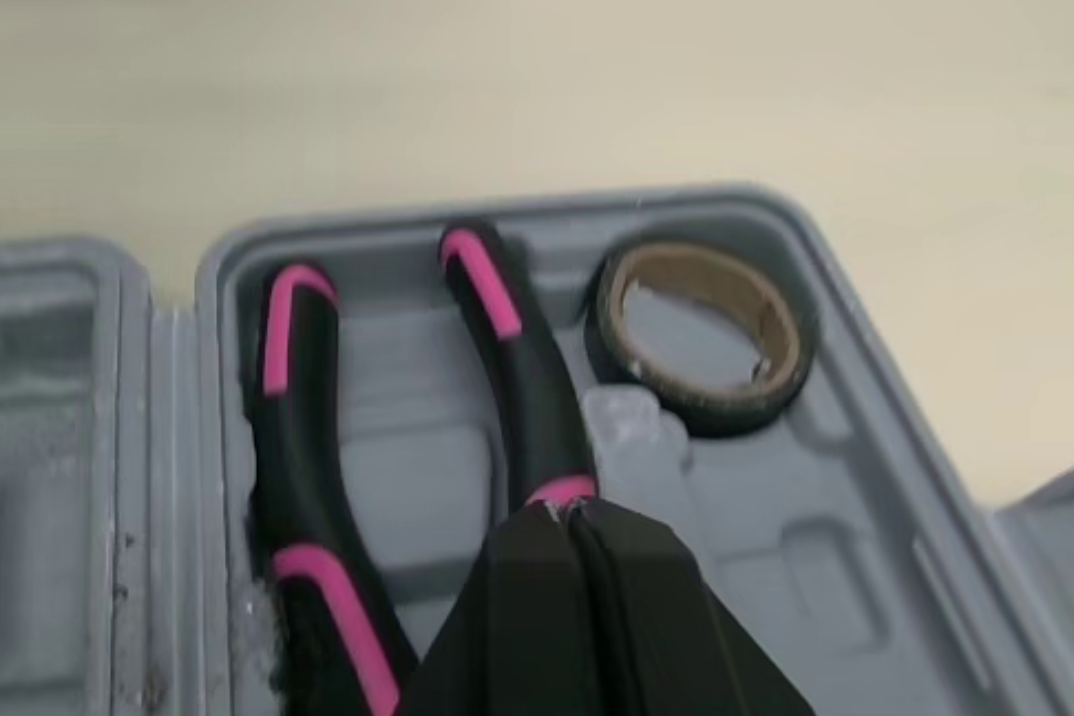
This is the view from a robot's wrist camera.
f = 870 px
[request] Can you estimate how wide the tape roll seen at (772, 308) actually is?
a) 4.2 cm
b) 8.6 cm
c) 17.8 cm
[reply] a
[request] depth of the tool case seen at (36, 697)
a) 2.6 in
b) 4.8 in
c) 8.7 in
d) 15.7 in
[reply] b
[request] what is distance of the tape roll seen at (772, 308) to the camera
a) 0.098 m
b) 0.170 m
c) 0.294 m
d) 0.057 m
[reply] b
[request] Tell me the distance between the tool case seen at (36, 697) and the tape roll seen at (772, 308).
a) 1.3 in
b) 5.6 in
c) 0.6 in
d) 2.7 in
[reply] b
